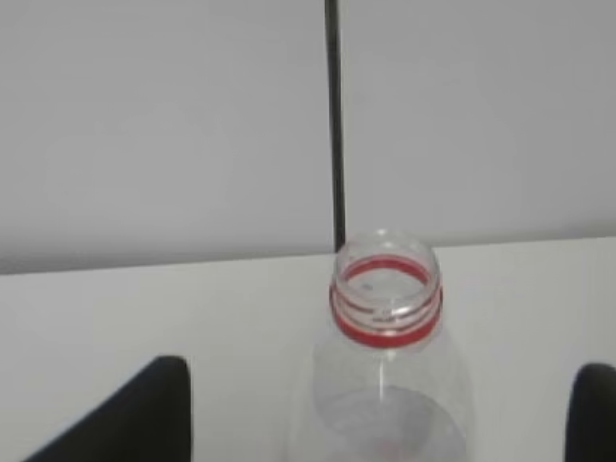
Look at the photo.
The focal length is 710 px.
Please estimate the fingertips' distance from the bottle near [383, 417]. roughly 9.0 cm
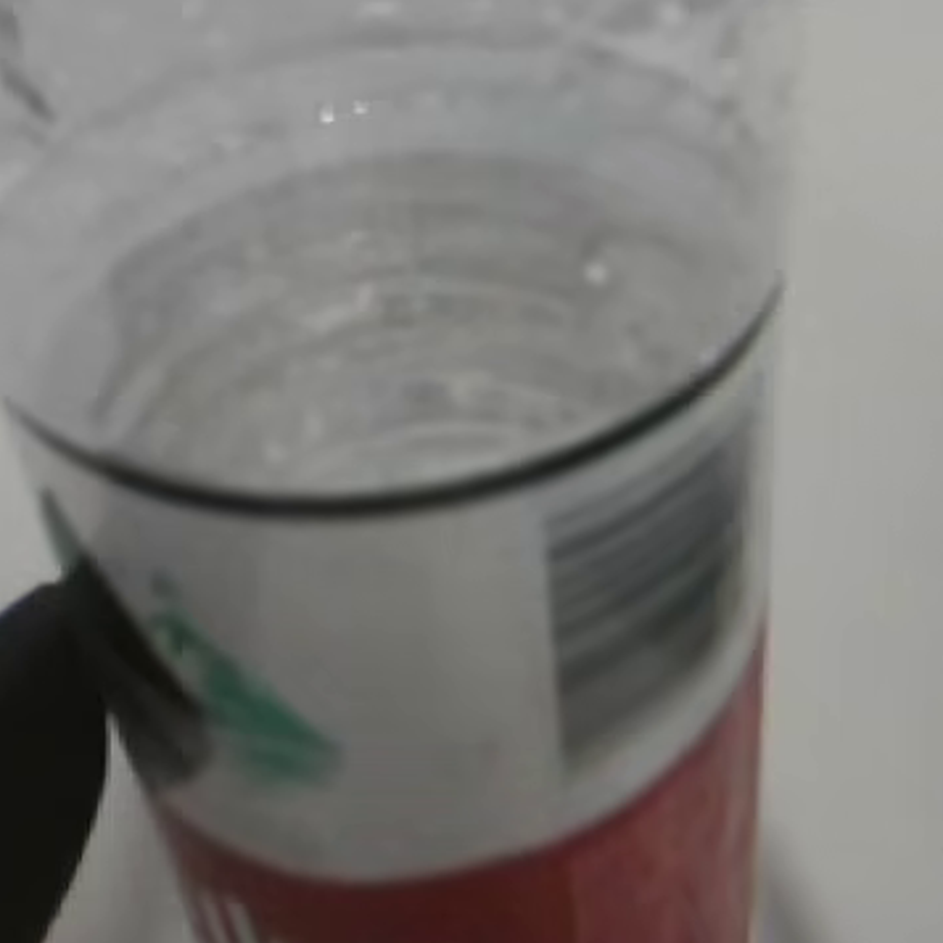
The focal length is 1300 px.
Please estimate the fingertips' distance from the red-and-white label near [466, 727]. roughly 3.5 cm
